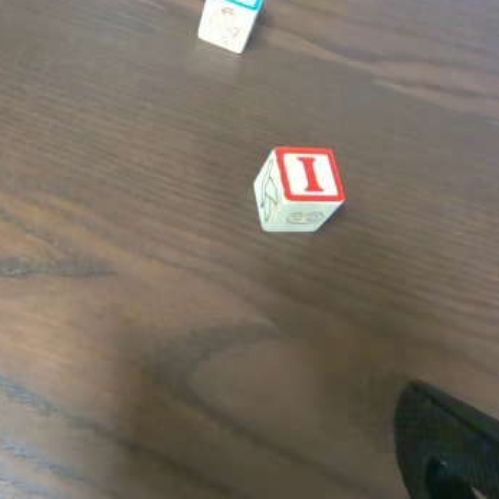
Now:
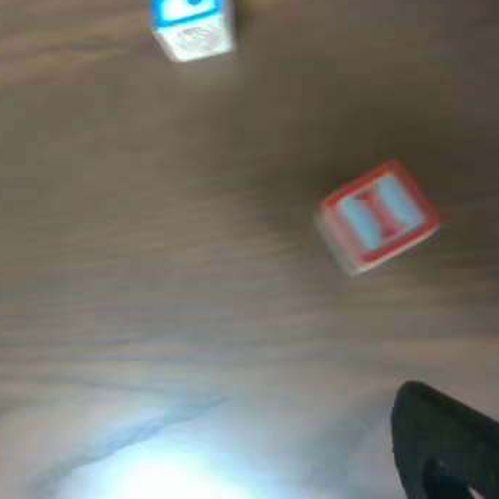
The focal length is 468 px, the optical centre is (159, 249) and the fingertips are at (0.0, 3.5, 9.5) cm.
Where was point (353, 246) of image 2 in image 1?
[283, 185]
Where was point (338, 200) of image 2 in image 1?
[286, 153]
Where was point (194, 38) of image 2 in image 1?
[224, 23]
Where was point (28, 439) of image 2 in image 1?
out of view
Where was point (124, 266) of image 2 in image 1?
[76, 135]
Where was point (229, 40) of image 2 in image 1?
[242, 43]
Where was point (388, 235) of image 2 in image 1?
[309, 190]
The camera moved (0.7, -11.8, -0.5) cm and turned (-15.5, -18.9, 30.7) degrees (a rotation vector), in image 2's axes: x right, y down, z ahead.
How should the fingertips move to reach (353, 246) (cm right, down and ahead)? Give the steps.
Same point in image 1: (283, 185)
Lens distortion: small
Without the rotation = (283, 185) rotated by (15.5, 18.9, -30.7) degrees = (382, -87)
Disparity in y = -87 − 246 = -333 px
Pixels from centre = -87 − 249 = -336 px
Depth = (focal length × move down − pixels from centre × move ahead) / disparity = (468 × (-11.8) − (-336) × (-0.5)) / (-333) = (-5522.4 − 168) / (-333) = -5690.4 / (-333) = 17.1 cm
Right of the camera = (x − centre x) × depth / focal length = (353 − 159) × 17.1 / 468 = 7.1 cm
Down from the camera = (y − centre y) × depth / focal length = (246 − 249) × 17.1 / 468 = -0.1 cm
From the fingertips = (right, down, depth) − fingertips = (7.1, -0.1, 17.1) − (0.0, 3.5, 9.5) = (7.1, -3.6, 7.6) cm
Is that point where the fingertips would close? no
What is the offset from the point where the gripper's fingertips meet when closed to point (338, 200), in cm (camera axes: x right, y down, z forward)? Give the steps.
Same point in image 1: (286, 153)
Lens distortion: small
Without the rotation = (286, 153) rotated by (15.5, 18.9, -30.7) degrees = (366, -129)
Disparity in y = -129 − 200 = -329 px
Pixels from centre = -129 − 249 = -378 px
Depth = (focal length × move down − pixels from centre × move ahead) / disparity = (468 × (-11.8) − (-378) × (-0.5)) / (-329) = (-5522.4 − 189) / (-329) = -5711.4 / (-329) = 17.4 cm
Right of the camera = (x − centre x) × depth / focal length = (338 − 159) × 17.4 / 468 = 6.7 cm
Down from the camera = (y − centre y) × depth / focal length = (200 − 249) × 17.4 / 468 = -1.8 cm
From the fingertips = (right, down, depth) − fingertips = (6.7, -1.8, 17.4) − (0.0, 3.5, 9.5) = (6.7, -5.3, 7.9) cm
Is that point where the fingertips would close? no
